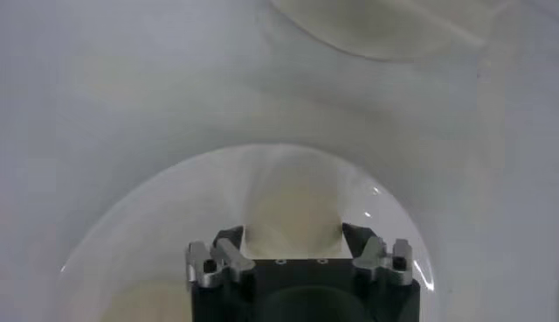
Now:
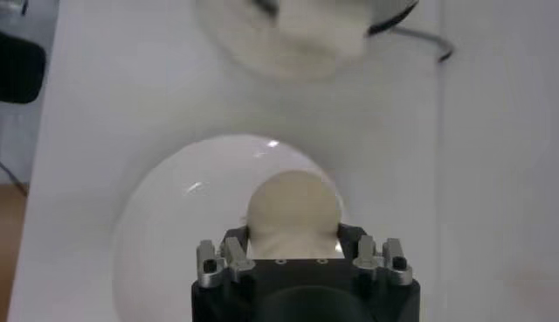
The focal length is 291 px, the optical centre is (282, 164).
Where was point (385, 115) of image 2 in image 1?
[500, 126]
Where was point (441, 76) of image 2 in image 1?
out of view
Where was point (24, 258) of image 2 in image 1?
out of view
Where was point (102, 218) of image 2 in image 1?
[42, 266]
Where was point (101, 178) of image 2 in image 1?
[46, 199]
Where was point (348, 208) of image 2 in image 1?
[433, 267]
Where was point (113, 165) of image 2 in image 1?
[69, 178]
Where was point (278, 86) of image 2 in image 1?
[346, 67]
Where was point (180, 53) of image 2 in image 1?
out of view
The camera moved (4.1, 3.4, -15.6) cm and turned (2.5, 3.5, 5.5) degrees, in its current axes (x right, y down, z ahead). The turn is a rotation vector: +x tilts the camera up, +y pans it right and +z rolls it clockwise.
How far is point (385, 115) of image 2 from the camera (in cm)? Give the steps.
Same point in image 1: (500, 126)
Lens distortion: small
Corrected for the turn = (500, 126) rotated by (-2.5, -3.5, -5.5) degrees = (469, 121)
Shift in x = 469 - 385 = 84 px
Pixels from centre = 469 - 282 = 187 px
Depth = (focal length * move right - pixels from centre * move ahead) / shift = (291 * 4.1 - 187 * (-15.6)) / 84 = (1193.1 - (-2917.2)) / 84 = 4110.3 / 84 = 48.9 cm
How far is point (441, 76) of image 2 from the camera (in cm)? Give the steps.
Same point in image 1: out of view, so can't triangulate
Depth: about 52.3 cm
